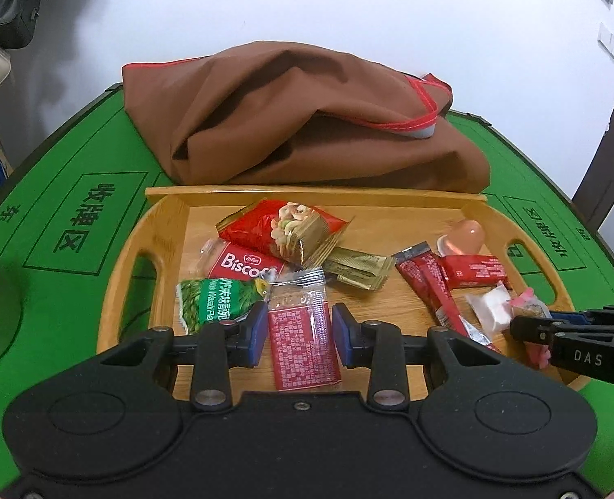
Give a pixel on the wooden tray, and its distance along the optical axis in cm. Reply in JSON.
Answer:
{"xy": [169, 219], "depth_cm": 23.0}

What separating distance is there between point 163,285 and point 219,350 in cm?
13.2

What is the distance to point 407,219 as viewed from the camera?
0.962 feet

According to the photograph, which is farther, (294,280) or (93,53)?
(93,53)

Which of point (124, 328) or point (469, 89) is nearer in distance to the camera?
point (124, 328)

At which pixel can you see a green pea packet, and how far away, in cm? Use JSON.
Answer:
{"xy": [213, 305], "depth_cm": 17.0}

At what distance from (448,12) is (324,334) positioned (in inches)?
31.56

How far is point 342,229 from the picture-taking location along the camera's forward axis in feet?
0.714

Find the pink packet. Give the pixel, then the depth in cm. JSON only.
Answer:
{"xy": [528, 305], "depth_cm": 19.3}

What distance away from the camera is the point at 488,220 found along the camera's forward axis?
0.967 feet

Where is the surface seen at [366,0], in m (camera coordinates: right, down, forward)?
(0.140, -0.558, 0.506)

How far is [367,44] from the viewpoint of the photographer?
58.6 cm

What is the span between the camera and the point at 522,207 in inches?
15.38

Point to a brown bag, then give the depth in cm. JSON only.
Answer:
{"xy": [303, 117], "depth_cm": 21.6}

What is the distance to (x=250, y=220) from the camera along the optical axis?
21.9 centimetres

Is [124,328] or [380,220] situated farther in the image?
[380,220]

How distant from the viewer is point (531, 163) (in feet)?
1.763

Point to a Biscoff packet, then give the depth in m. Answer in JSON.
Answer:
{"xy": [242, 260], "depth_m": 0.214}

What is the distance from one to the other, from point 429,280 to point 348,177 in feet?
0.386

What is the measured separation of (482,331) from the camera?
0.203 meters

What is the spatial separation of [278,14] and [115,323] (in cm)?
67.4

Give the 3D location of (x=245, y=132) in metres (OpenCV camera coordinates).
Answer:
(-0.050, -0.096, 0.233)

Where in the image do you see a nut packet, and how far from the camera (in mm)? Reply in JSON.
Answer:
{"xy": [287, 227], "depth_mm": 205}
